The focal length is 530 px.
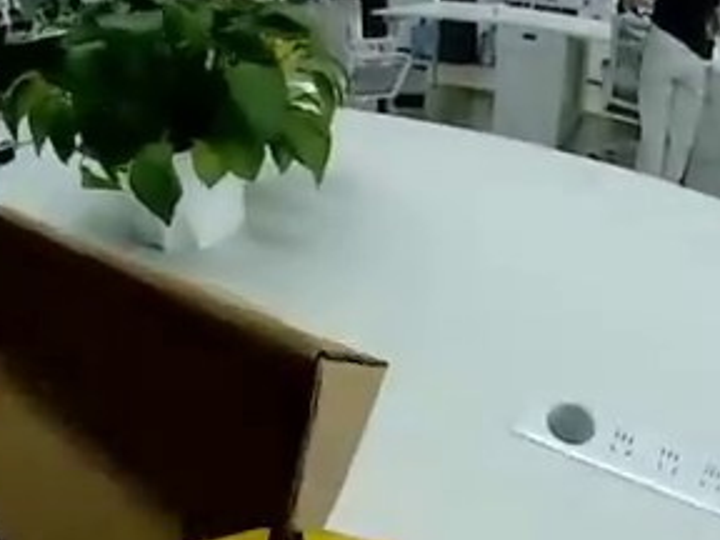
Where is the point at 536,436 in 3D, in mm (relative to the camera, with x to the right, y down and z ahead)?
(134, 120, 363)

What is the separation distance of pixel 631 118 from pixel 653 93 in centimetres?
31.6

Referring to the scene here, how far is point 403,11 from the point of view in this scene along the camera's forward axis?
3.123 metres

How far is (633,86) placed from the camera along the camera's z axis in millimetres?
2393

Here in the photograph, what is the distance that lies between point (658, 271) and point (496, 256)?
202 millimetres

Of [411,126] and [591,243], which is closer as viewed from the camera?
[591,243]

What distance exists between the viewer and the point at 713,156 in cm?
220.3

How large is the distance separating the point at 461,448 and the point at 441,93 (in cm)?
404.1

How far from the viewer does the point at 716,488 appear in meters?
0.306

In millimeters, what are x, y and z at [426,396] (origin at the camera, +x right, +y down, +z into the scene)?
(53, 97, 400)

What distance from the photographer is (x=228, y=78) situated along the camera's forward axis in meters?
0.437

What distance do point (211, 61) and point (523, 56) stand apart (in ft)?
8.834

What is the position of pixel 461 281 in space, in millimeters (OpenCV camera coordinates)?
(104, 11, 532)

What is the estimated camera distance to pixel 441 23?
4.274 m

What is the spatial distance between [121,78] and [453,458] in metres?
0.417

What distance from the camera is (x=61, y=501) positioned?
7.25 inches

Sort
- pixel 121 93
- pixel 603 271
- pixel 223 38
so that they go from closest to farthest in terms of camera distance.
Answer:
pixel 121 93 → pixel 223 38 → pixel 603 271

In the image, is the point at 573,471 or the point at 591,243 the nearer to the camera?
the point at 573,471

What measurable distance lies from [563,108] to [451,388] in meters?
2.841

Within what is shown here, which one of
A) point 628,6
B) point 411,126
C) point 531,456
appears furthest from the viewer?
point 628,6

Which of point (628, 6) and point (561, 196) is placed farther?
point (628, 6)

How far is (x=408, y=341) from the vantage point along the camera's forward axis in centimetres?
45.5

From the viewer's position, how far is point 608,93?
253.6 cm
